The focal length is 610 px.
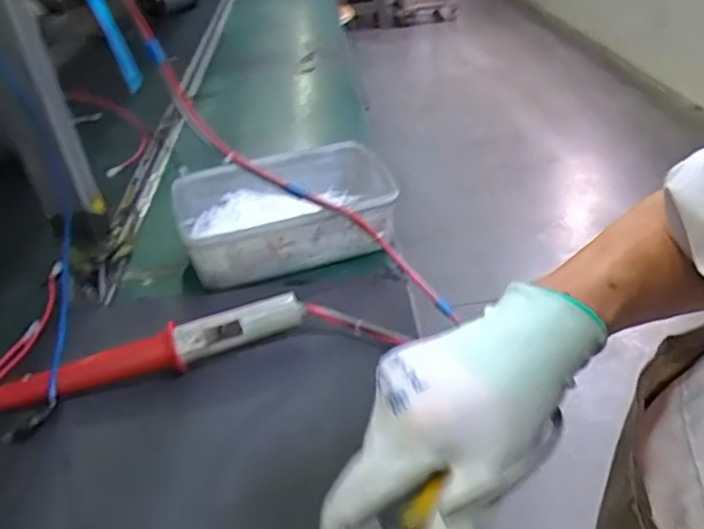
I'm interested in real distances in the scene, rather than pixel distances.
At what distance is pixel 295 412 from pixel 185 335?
0.362ft

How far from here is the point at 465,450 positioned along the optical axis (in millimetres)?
276

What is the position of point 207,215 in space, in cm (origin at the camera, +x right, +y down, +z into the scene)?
(-16.6, -5.6, 70.1)

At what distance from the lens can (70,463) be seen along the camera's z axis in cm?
45.5

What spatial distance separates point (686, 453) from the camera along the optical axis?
0.651ft

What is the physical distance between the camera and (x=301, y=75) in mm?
1185

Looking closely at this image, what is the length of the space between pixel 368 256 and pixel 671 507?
46.3cm

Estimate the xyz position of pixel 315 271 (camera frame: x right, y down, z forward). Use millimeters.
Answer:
(-37, 7, 621)

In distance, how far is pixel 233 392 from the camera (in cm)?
49.7

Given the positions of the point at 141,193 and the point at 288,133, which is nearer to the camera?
the point at 141,193

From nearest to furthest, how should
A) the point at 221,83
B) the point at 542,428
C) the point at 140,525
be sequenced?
1. the point at 542,428
2. the point at 140,525
3. the point at 221,83

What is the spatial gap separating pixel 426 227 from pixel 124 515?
1752 millimetres

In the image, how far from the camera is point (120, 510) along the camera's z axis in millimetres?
416

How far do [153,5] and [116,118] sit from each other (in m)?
1.008

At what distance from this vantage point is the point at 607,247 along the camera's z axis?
0.344m

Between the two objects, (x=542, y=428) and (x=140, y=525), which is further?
(x=140, y=525)

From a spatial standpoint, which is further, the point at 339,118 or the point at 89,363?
the point at 339,118

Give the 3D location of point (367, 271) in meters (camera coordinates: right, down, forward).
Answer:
(0.016, 0.007, 0.628)

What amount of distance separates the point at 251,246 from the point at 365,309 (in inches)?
4.97

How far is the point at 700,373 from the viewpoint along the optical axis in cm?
20.6

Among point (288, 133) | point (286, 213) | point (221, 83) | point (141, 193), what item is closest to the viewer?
point (286, 213)

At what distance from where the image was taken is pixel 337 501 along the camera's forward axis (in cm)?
30.3

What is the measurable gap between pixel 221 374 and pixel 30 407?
0.150 meters
